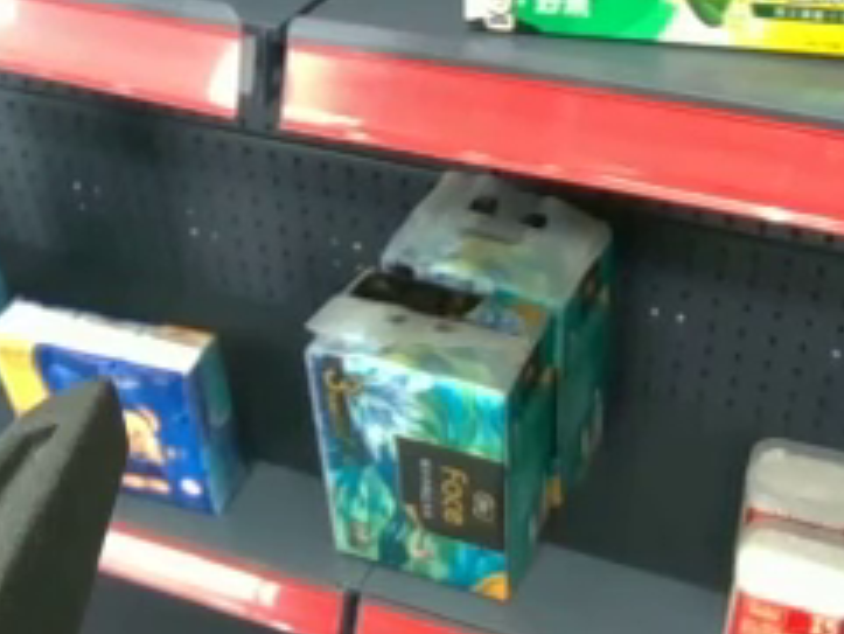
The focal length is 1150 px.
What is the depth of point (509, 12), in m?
0.518
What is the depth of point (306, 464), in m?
0.856
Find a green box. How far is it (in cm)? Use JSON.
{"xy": [432, 352], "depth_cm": 67.2}
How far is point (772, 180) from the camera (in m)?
0.473
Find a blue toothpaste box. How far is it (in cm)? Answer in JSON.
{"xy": [57, 348], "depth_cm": 74.2}
